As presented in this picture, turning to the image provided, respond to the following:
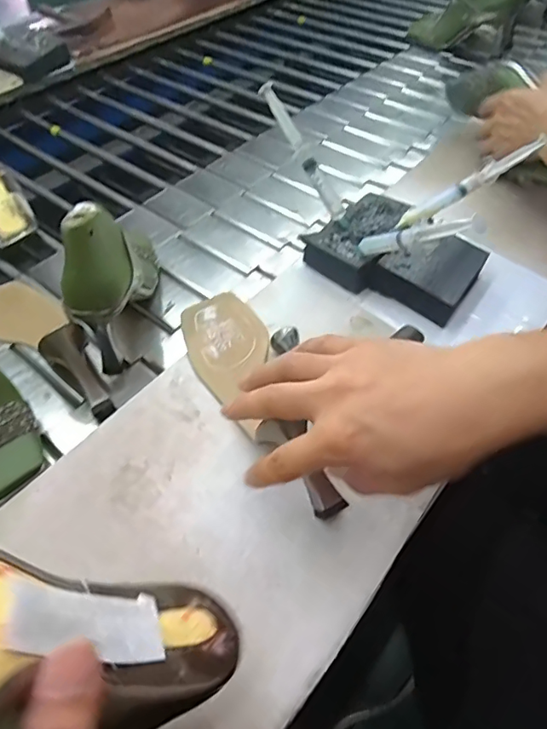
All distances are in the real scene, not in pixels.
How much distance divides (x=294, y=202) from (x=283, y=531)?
0.500 meters

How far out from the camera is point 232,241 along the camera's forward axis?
2.254ft

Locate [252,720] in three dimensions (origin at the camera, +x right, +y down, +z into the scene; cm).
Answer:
(-1.2, 21.3, 30.6)

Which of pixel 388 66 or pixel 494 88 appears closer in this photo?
pixel 494 88

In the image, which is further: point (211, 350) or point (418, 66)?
point (418, 66)

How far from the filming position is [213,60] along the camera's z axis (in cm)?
108.4

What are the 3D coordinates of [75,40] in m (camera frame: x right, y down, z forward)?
(-0.403, -0.659, 1.039)

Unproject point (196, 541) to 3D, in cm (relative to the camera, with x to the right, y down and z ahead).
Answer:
(-5.6, 12.8, 36.9)

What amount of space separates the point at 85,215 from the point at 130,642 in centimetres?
37.6

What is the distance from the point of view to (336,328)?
1.648ft

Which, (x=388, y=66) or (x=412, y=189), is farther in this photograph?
(x=388, y=66)

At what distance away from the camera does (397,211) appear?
56.8 cm

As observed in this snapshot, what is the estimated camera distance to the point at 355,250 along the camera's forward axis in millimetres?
525

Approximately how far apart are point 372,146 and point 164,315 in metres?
0.482

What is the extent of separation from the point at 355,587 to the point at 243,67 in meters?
1.047

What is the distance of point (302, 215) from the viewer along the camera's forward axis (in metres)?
0.709

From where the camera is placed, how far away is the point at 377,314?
0.511 metres

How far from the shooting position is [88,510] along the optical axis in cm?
38.6

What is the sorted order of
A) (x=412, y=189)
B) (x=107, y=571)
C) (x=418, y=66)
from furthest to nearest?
(x=418, y=66), (x=412, y=189), (x=107, y=571)

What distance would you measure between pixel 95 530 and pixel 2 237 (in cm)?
45.5

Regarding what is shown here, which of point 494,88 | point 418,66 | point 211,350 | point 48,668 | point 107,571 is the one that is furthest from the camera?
point 418,66

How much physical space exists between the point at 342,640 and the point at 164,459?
0.185 m

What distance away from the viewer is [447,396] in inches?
10.76
